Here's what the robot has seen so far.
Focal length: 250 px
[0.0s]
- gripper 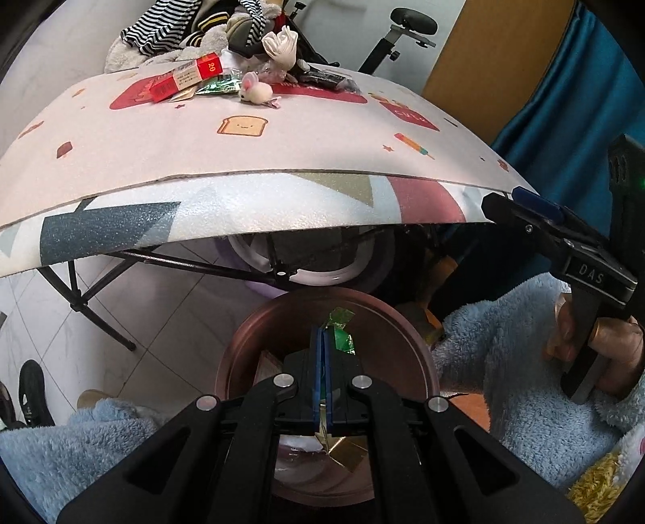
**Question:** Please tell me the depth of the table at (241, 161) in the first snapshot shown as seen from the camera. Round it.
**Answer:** about 6in

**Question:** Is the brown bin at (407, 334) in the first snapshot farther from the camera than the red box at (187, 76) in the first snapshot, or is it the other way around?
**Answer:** the brown bin

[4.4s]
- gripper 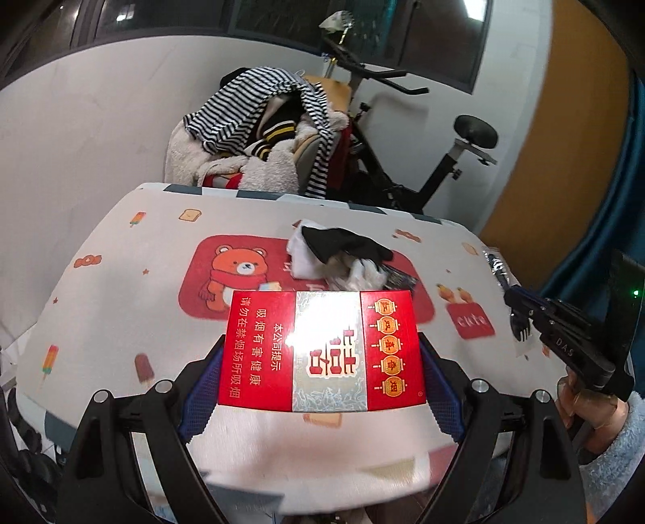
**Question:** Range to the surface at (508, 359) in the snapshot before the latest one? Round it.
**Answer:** about 9in

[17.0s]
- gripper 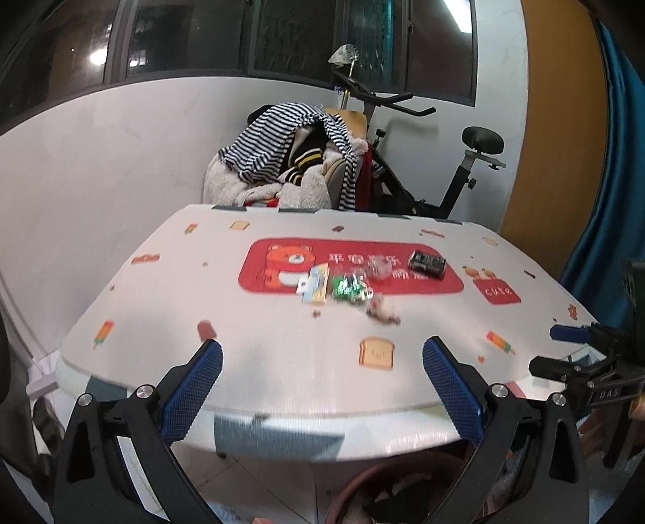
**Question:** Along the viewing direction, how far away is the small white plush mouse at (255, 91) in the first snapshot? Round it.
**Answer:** about 8in

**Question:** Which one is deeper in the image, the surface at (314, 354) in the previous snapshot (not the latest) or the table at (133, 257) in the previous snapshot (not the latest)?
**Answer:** the table at (133, 257) in the previous snapshot (not the latest)

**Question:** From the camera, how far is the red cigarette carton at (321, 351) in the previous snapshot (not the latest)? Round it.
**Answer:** about 4in

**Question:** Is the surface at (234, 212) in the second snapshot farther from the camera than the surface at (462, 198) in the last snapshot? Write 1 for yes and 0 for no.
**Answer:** 0

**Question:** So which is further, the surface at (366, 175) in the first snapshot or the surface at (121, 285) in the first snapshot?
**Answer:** the surface at (121, 285) in the first snapshot

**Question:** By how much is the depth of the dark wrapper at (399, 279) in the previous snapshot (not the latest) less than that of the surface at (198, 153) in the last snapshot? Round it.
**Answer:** 22in

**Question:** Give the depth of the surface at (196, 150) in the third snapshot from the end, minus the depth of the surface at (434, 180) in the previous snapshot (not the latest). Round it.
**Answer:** -32in

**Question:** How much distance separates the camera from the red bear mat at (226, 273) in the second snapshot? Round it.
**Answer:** about 13in

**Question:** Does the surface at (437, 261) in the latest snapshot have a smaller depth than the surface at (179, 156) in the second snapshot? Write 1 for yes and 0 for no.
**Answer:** 1

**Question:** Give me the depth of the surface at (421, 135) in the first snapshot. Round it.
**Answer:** about 11in

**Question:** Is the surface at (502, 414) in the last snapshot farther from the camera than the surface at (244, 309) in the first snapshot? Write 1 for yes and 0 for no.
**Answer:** 0

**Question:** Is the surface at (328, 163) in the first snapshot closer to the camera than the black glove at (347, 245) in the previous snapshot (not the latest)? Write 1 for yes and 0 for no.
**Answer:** 1

